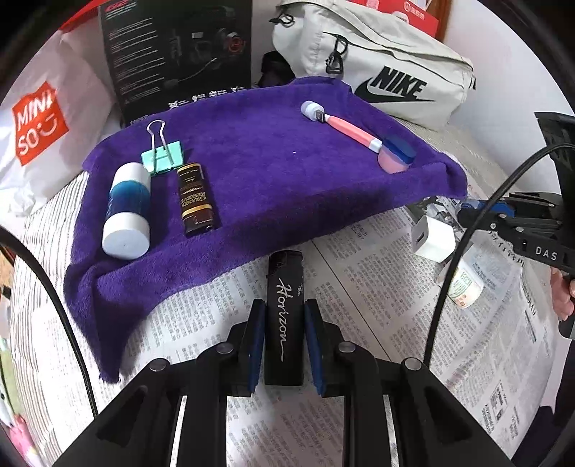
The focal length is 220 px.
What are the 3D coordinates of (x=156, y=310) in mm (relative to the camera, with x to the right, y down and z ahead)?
(-83, 40, 123)

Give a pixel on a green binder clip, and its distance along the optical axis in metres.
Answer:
(161, 155), 0.176 metres

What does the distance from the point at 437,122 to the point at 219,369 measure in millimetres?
461

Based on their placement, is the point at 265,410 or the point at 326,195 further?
the point at 326,195

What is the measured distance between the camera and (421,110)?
264 mm

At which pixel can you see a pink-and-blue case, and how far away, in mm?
(396, 155), 173 mm

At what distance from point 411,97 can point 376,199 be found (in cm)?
26.7

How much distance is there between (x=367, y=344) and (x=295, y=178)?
0.141 meters

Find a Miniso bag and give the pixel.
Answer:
(39, 122)

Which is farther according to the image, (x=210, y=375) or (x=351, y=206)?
(x=351, y=206)

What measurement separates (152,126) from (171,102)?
0.094 m

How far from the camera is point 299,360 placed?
0.107 m

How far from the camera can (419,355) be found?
0.373 feet

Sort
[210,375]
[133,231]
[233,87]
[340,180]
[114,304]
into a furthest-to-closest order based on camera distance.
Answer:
[233,87] → [340,180] → [133,231] → [114,304] → [210,375]

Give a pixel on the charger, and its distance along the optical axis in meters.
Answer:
(432, 239), 0.136 meters

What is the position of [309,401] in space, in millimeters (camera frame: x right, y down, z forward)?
(14, 85, 101)

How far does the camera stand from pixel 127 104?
20.3 cm

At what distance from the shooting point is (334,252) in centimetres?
15.2

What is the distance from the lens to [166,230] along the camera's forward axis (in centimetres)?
15.0

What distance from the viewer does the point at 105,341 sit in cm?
8.5

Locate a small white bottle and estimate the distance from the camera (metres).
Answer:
(465, 287), 0.116 metres

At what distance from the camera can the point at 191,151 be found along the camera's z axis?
201mm

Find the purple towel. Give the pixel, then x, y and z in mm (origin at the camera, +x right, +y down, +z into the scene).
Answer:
[273, 172], at (-9, -67, 185)
